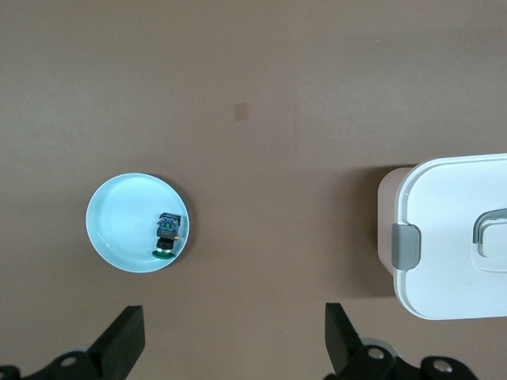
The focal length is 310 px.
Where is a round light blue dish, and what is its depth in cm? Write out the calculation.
Pixel: (125, 207)
Edges: (86, 223), (188, 223)
Size in the image = 188 - 86 = 102 px
Real size ≈ 18.4 cm
Depth = focal length * real size / size in the image = 310 * 18.4 / 102 = 55.9 cm
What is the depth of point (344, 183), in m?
0.560
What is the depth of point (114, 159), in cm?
54.9
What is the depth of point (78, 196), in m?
0.558
